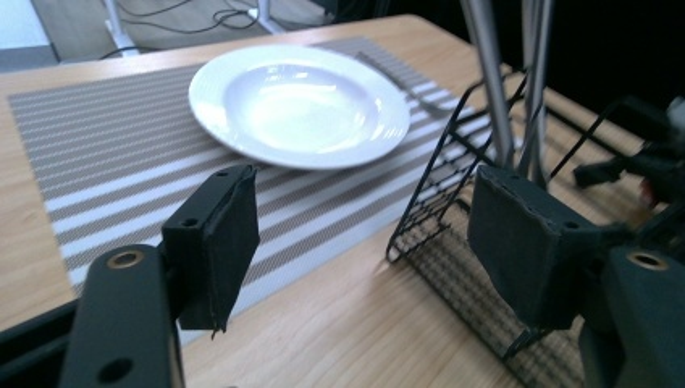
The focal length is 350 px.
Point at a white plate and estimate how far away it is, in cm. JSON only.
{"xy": [291, 102], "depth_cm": 38.0}
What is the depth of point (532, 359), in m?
0.23
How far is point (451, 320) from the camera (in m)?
0.24
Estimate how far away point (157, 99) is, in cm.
35.4
